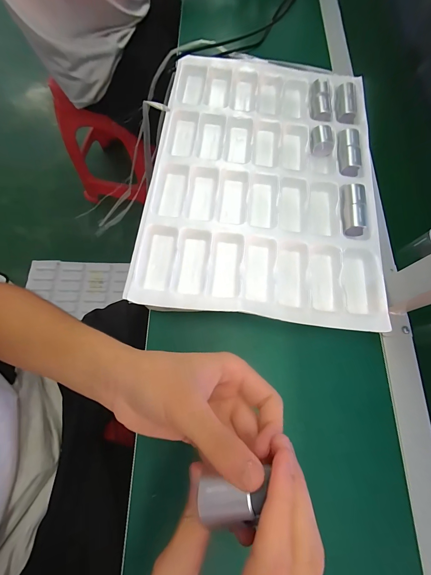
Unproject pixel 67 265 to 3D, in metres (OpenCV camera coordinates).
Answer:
(-0.591, -0.087, 1.076)

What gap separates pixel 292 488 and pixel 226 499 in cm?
4.3

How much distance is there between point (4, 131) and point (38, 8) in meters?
0.86

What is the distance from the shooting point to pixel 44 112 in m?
1.29

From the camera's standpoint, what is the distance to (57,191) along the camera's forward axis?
112.2cm

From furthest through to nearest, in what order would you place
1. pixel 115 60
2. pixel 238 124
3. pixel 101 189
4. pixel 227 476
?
pixel 101 189 → pixel 115 60 → pixel 238 124 → pixel 227 476

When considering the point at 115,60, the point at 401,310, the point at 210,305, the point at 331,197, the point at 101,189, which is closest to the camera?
the point at 210,305

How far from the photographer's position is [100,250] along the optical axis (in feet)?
3.56

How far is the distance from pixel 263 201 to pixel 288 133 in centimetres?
14.2

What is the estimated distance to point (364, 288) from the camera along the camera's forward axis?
0.35 meters

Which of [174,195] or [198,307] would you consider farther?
[174,195]

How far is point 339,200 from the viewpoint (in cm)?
38.7

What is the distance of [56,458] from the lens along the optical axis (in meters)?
0.36

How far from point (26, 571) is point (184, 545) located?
1.170ft

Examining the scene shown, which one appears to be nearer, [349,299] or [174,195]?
[349,299]

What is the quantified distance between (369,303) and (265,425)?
234 millimetres

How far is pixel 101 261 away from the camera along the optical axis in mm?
1091

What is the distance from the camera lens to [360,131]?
0.42 meters

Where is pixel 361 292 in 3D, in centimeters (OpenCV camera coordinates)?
(18.8, 0.6, 34.5)

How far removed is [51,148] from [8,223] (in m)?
0.36

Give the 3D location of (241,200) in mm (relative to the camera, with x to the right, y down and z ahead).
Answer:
(38, -126, 389)

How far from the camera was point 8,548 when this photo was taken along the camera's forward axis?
317 mm

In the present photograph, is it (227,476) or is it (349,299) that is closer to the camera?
(227,476)
